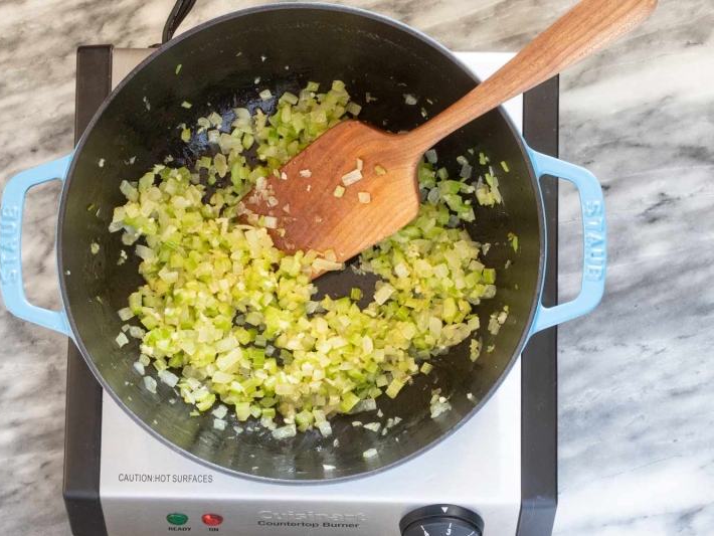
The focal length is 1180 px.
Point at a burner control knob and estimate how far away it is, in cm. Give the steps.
Location: (441, 522)
Edges: (399, 524), (484, 523)
Size in the image = √((484 − 399)² + (524 − 523)²) = 85 px
Real size ≈ 4.7 cm
Distance from the camera = focal length × real size ÷ size in the image = 1180 × 4.7 ÷ 85 = 65.2 cm
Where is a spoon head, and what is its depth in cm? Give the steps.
Location: (352, 207)
Edges: (243, 221), (416, 163)
Size in the image = √((416 − 243)² + (221 − 163)²) = 182 px
Real size ≈ 10.9 cm
Distance from the camera = focal length × real size ÷ size in the image = 1180 × 10.9 ÷ 182 = 70.7 cm
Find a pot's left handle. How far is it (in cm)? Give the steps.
Location: (13, 245)
Edges: (23, 318), (25, 171)
Size in the image = √((25 − 23)² + (318 − 171)²) = 147 px
Real size ≈ 7.8 cm
Distance from the camera = focal length × real size ÷ size in the image = 1180 × 7.8 ÷ 147 = 62.6 cm
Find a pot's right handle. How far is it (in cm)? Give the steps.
Location: (589, 241)
Edges: (577, 167), (579, 316)
Size in the image = √((579 − 577)² + (316 − 167)²) = 149 px
Real size ≈ 7.9 cm
Distance from the camera = focal length × real size ÷ size in the image = 1180 × 7.9 ÷ 149 = 62.6 cm
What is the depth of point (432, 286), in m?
0.706
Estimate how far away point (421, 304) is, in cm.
71.0
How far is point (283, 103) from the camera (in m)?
0.729
